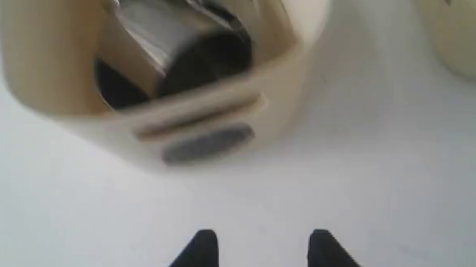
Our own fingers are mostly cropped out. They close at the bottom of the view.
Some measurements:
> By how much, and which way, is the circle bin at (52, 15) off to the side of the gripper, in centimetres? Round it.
left: 15
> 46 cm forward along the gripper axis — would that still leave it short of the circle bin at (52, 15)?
No
